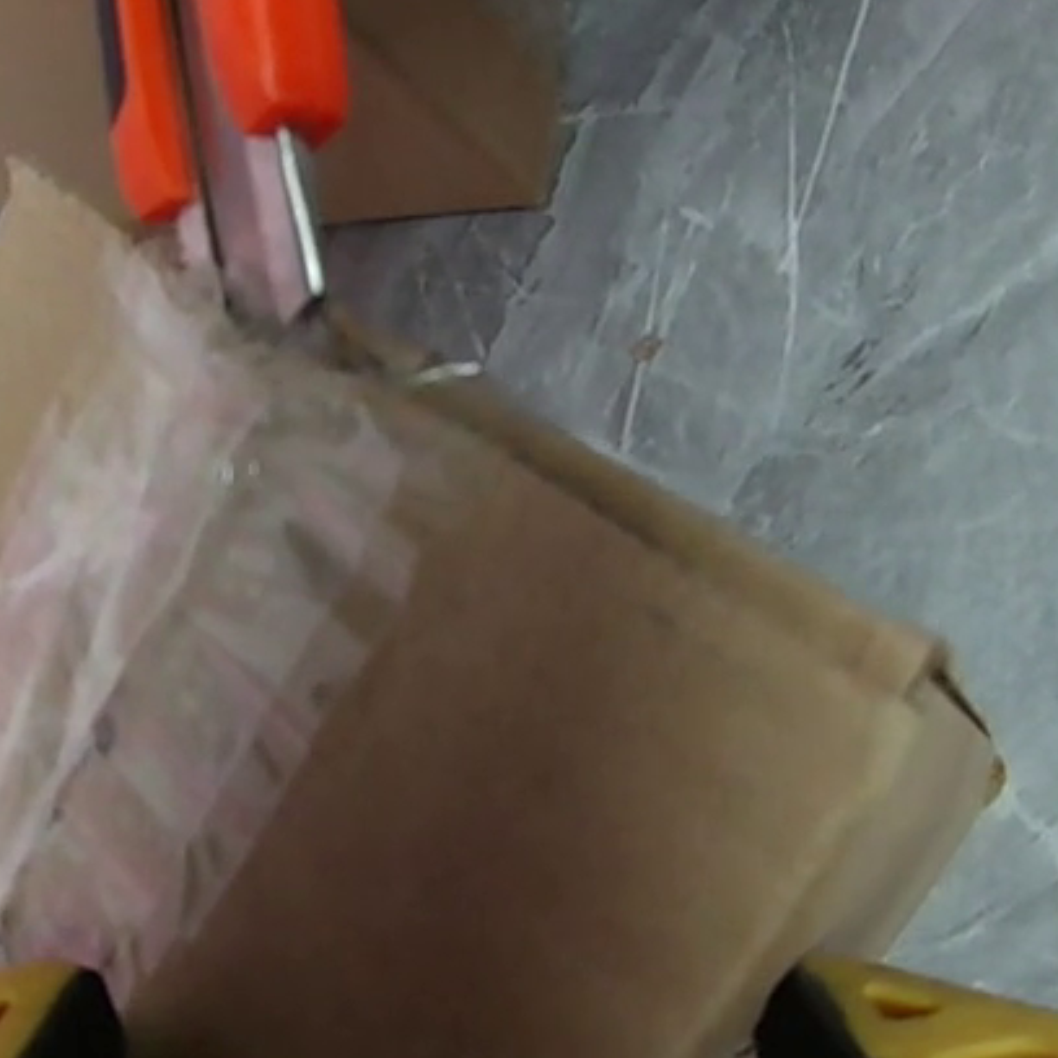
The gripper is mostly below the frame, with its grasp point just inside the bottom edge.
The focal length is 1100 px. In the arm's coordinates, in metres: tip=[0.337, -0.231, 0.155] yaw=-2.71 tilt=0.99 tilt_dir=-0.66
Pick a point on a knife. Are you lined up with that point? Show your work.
Knife: at (252, 3)
Going straight down, the gripper lands at: (473, 1013)
Offset right in the picture ~ -0.002 m
Offset up in the picture ~ 0.090 m
Picture right, in the arm's axes = (cos(yaw), sin(yaw)) = (cos(-2.71), sin(-2.71)) = (-0.908, -0.418)
Picture up, in the arm's axes = (-sin(yaw), cos(yaw)) = (0.418, -0.908)
Move = offset right * picture right + offset up * picture up = -0.002 * (-0.908, -0.418) + 0.090 * (0.418, -0.908) = (0.039, -0.081) m
Target = tip + move = (0.337, -0.231) + (0.039, -0.081) = (0.376, -0.312) m
Length of the move = sqrt(0.039**2 + (-0.081)**2) = 0.090 m
Lined up (within 0.02 m)? 0.090 >= 0.02, so no
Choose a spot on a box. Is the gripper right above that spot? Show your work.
Box: at (475, 805)
Going straight down, the gripper lands at: (473, 1013)
Offset right in the picture ~ 0.003 m
Offset up in the picture ~ 0.019 m
Picture right, in the arm's axes = (cos(yaw), sin(yaw)) = (cos(-2.71), sin(-2.71)) = (-0.908, -0.418)
Picture up, in the arm's axes = (-sin(yaw), cos(yaw)) = (0.418, -0.908)
Move = offset right * picture right + offset up * picture up = 0.003 * (-0.908, -0.418) + 0.019 * (0.418, -0.908) = (0.005, -0.019) m
Target = tip + move = (0.337, -0.231) + (0.005, -0.019) = (0.342, -0.250) m
Length of the move = sqrt(0.005**2 + (-0.019)**2) = 0.01965 m
Lined up (within 0.02 m)? 0.01965 < 0.02, so yes
